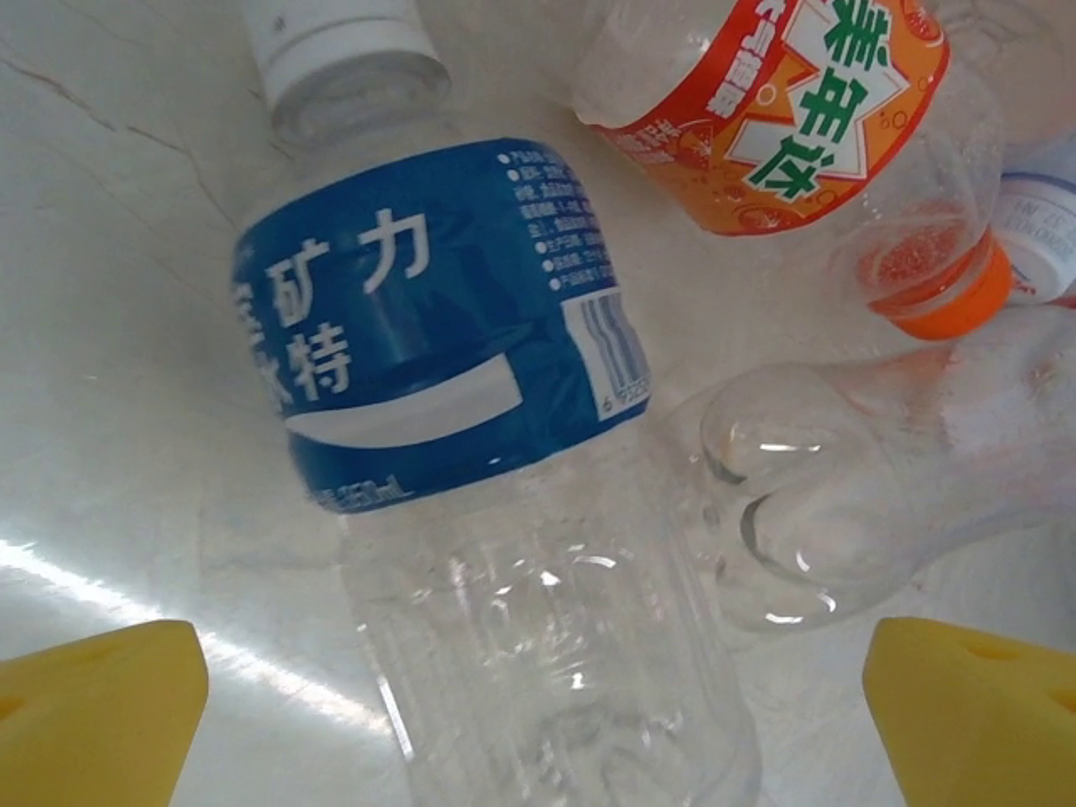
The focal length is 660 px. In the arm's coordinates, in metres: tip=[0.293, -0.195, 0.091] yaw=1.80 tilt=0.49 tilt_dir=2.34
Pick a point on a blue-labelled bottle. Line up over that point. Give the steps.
Blue-labelled bottle: at (446, 345)
Where the gripper would land: (404, 498)
Error right in the image ≈ -0.007 m, after correcting for the viewing angle (in raw pixels, the point is right of the landing spot)
Error up in the image ≈ 0.043 m
Image right, in the arm's axes = (cos(yaw), sin(yaw)) = (cos(1.80), sin(1.80)) = (-0.227, 0.974)
Image up, in the arm's axes = (-sin(yaw), cos(yaw)) = (-0.974, -0.227)
Move = error right × image right + error up × image up = -0.007 × (-0.227, 0.974) + 0.043 × (-0.974, -0.227) = (-0.040, -0.017) m
Target = tip + move = (0.293, -0.195) + (-0.040, -0.017) = (0.253, -0.212) m
Length of the move = √((-0.040)² + (-0.017)²) = 0.043 m
Lined up to begin with (within 0.02 m)? 0.043 ≥ 0.02, so no
